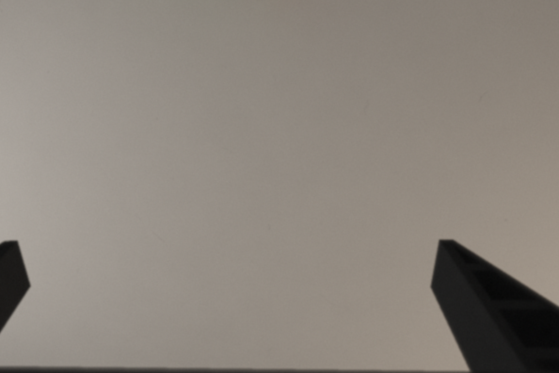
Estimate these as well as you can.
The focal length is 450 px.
Would you say the end effector should go up or down, in its camera view, to point directly at pixel (555, 8)?
Up.
How far sideways must you move the gripper to be aligned with pixel (555, 8)?
Right 23.8 cm.
tcp to pixel (226, 63) along the approach axis, how far
32.6 cm.
Is the gap between the fingertips and pixel (231, 65) smaller than 70 cm?
Yep.
What's the forward offset of pixel (555, 8) from the fingertips along the tool axis?
28.3 cm.
